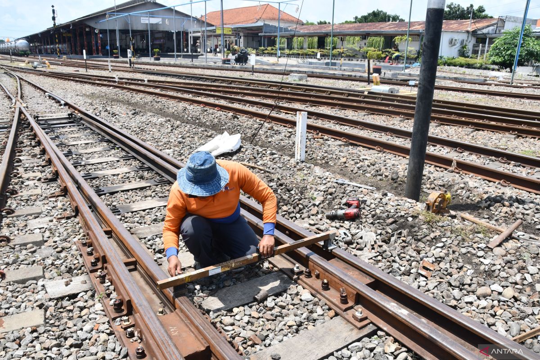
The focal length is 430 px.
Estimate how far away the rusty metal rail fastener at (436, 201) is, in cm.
500.0
